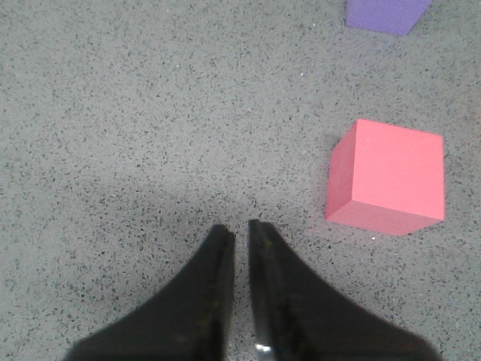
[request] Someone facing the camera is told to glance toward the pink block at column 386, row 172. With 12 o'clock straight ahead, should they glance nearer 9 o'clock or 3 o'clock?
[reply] 9 o'clock
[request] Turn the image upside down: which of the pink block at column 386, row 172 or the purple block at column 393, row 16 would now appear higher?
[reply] the pink block
